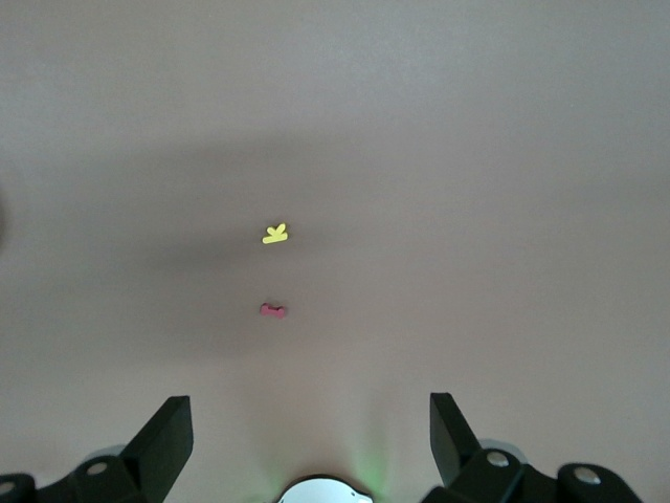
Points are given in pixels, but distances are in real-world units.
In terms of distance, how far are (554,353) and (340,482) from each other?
1.370 feet

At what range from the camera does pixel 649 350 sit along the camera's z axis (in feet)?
2.105

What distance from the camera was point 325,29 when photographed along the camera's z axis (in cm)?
45.7

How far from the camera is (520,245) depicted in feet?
1.853

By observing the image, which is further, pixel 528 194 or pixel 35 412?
pixel 35 412

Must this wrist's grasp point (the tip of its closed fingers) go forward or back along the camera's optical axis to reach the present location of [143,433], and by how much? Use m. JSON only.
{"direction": "back", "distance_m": 0.043}

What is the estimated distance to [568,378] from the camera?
2.146 feet

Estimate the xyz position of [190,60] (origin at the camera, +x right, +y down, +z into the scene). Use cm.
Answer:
(-16.9, -22.1, 46.1)

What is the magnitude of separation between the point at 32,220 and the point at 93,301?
0.422 ft

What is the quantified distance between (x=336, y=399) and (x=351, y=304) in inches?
6.75

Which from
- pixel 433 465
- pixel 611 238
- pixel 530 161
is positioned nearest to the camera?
pixel 530 161

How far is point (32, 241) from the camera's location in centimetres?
52.7

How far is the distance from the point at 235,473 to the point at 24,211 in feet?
1.691

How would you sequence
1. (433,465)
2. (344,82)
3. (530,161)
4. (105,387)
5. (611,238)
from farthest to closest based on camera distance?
(433,465)
(105,387)
(611,238)
(530,161)
(344,82)

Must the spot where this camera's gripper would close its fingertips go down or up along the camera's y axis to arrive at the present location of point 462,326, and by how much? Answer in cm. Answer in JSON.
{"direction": "down", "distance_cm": 5.0}

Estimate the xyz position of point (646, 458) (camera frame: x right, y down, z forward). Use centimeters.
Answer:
(55.8, 37.0, 72.6)

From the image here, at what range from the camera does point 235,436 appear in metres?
0.659

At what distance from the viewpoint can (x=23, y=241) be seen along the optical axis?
0.526 m

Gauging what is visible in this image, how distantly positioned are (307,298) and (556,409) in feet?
1.533

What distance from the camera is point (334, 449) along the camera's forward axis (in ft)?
2.228

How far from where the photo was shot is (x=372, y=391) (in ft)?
2.102

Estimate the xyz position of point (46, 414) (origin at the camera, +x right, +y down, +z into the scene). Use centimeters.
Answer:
(-45.3, 25.1, 62.5)

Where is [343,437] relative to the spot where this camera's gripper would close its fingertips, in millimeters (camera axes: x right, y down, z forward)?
(22, 247, 508)

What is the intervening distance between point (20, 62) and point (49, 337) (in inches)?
14.35

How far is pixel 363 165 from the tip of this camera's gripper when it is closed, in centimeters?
39.2

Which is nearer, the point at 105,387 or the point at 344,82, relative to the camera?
the point at 344,82

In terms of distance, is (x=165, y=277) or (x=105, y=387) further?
(x=105, y=387)
